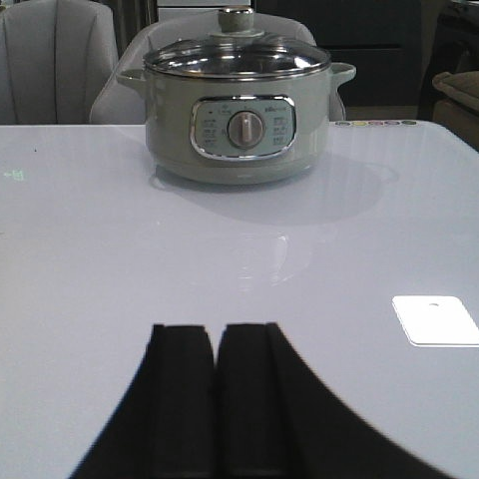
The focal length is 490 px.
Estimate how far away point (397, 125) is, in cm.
83.9
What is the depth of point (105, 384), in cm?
33.7
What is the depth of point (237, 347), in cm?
10.9
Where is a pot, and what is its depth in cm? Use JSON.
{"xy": [237, 97], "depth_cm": 53.9}
